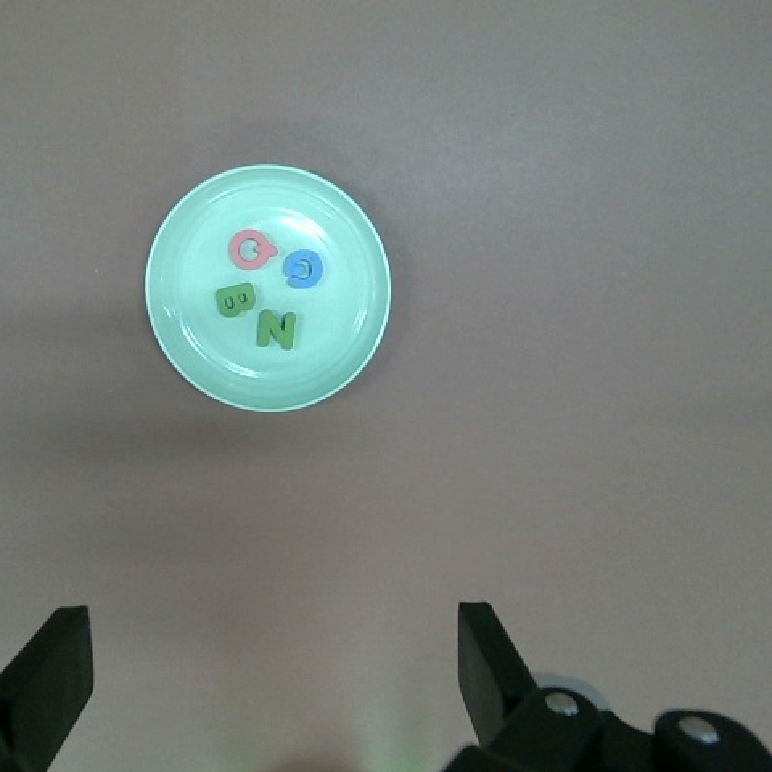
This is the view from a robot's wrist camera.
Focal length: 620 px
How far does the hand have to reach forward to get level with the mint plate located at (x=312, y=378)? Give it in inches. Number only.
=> 14.7
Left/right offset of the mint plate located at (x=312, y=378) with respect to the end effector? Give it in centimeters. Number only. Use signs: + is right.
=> +1.2
